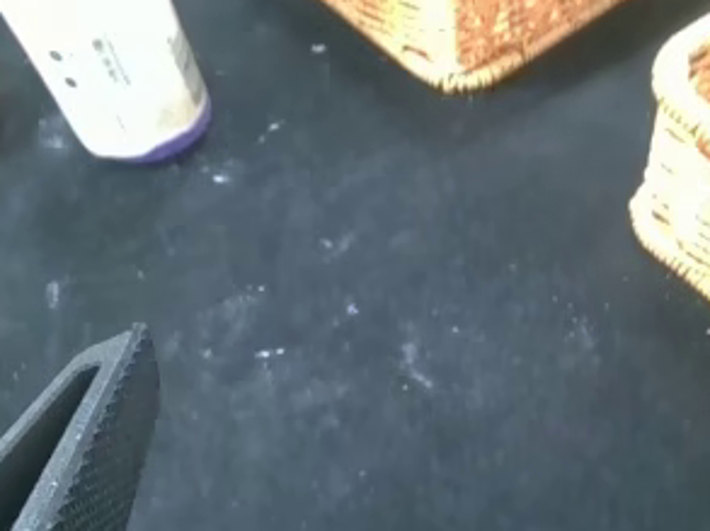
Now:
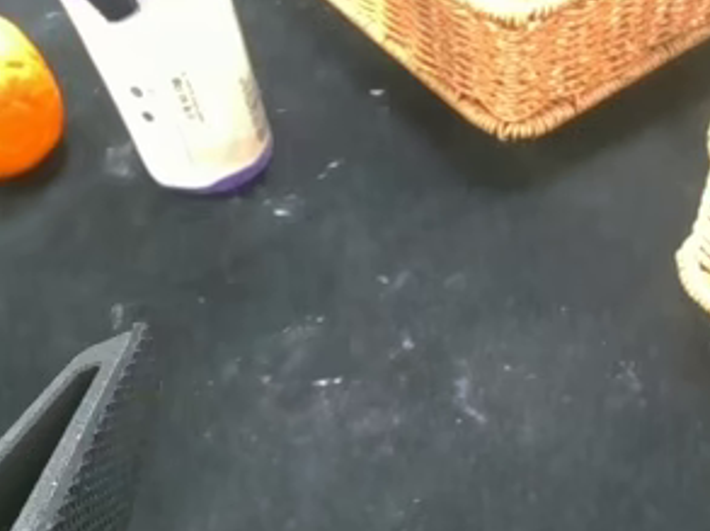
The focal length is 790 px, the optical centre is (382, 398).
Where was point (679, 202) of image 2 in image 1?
[630, 148]
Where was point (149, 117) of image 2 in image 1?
[72, 83]
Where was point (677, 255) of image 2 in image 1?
[630, 204]
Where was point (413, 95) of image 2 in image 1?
[355, 50]
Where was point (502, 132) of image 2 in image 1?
[448, 83]
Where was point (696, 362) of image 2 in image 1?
[652, 315]
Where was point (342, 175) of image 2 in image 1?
[283, 137]
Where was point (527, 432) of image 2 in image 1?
[476, 396]
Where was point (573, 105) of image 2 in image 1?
[520, 52]
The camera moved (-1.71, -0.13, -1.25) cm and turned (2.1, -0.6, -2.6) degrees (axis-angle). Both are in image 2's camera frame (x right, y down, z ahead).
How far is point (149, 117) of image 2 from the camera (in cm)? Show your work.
In image 1: (72, 83)
Lens distortion: small
Without the rotation = (72, 83) rotated by (-2.1, 0.6, 2.6) degrees = (99, 104)
Shift in x = 99 − 149 = -50 px
Pixels from centre = 99 − 382 = -283 px
Depth = (focal length × move right − pixels from centre × move ahead) / shift = (790 × (-1.71) − (-283) × (-1.25)) / (-50) = (-1350.9 − 353.75) / (-50) = -1704.65 / (-50) = 34.1 cm
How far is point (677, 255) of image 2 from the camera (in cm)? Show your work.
In image 1: (630, 204)
Lens distortion: small
Without the rotation = (630, 204) rotated by (-2.1, 0.6, 2.6) degrees = (645, 245)
Shift in x = 645 − 677 = -32 px
Pixels from centre = 645 − 382 = 263 px
Depth = (focal length × move right − pixels from centre × move ahead) / shift = (790 × (-1.71) − 263 × (-1.25)) / (-32) = (-1350.9 − (-328.75)) / (-32) = -1022.15 / (-32) = 31.9 cm
